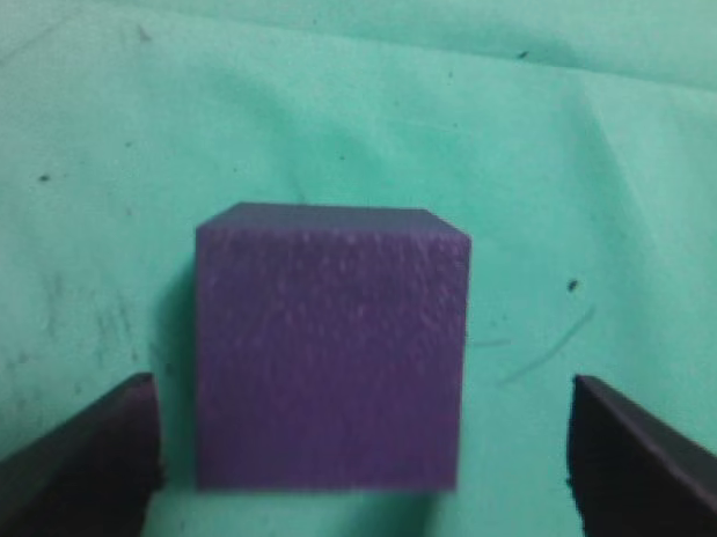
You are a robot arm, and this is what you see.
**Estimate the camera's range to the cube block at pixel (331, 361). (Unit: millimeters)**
120 millimeters

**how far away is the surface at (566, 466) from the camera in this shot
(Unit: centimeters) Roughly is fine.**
10 centimeters

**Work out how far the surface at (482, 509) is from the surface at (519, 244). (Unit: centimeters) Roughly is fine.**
9 centimeters

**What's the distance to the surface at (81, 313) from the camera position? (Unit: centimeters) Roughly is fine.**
17 centimeters

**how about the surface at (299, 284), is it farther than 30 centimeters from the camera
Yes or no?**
no

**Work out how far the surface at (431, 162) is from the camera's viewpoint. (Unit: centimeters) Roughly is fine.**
17 centimeters

